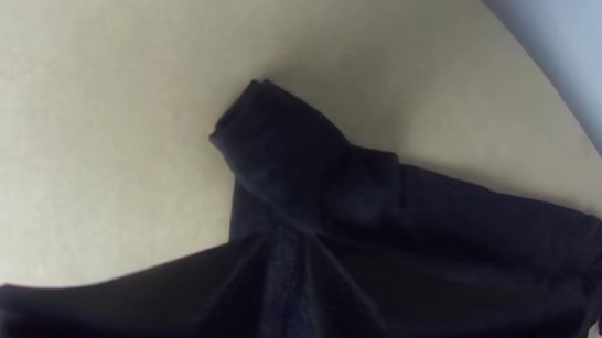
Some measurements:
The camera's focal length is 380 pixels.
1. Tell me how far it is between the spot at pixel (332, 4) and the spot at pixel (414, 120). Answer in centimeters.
7.1 cm
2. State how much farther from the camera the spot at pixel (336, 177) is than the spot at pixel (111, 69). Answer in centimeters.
3.9 cm
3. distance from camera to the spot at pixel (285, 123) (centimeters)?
13.6 cm
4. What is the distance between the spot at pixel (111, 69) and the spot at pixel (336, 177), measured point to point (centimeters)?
9.4 cm
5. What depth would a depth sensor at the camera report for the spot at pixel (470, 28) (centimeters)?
20.3 cm
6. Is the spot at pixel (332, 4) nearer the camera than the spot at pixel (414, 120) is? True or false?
true
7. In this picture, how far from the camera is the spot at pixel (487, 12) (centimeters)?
21.2 cm
